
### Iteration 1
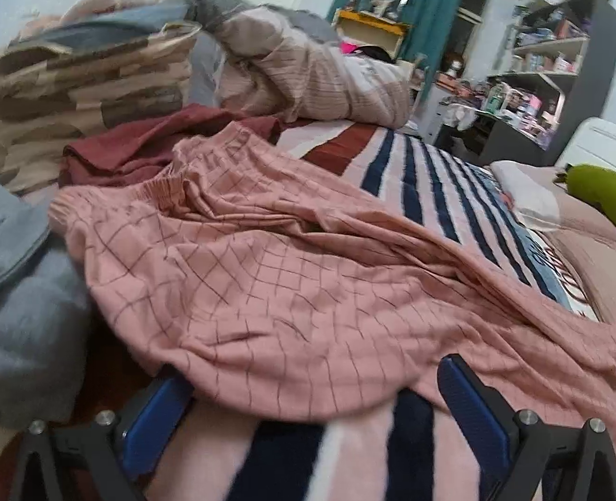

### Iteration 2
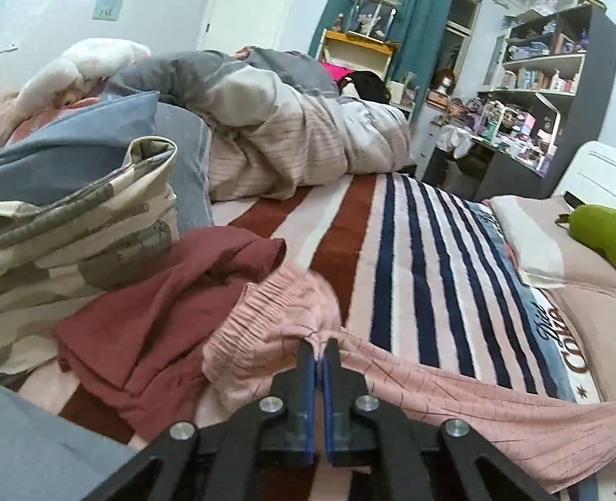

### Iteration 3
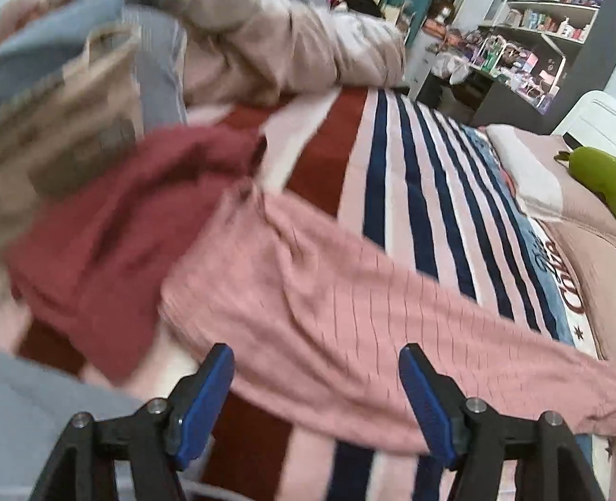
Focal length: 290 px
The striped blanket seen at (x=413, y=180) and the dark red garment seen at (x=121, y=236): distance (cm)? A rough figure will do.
Around 46 cm
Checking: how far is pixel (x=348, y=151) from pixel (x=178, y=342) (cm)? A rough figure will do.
Around 41 cm
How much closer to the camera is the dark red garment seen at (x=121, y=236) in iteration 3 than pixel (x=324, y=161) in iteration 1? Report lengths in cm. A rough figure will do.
28 cm
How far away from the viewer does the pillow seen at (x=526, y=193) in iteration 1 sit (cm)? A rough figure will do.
Around 67 cm
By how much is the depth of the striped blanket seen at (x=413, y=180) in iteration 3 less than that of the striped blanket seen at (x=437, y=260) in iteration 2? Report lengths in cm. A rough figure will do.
10 cm
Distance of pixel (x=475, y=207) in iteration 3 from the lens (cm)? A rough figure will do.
Around 50 cm
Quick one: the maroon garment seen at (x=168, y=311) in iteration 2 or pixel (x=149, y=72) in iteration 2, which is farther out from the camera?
Pixel (x=149, y=72) in iteration 2
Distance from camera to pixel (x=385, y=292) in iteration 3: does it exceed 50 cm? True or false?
False
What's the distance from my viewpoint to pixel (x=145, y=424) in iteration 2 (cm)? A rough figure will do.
Around 17 cm
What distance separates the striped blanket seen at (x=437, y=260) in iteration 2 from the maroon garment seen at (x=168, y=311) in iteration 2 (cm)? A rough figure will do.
Around 54 cm
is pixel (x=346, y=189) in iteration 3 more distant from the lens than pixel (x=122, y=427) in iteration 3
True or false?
True
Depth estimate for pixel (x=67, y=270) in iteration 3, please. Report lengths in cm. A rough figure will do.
Around 15 cm
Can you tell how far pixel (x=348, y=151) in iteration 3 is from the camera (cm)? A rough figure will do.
Around 48 cm
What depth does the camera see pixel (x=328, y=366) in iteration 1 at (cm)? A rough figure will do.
Around 14 cm
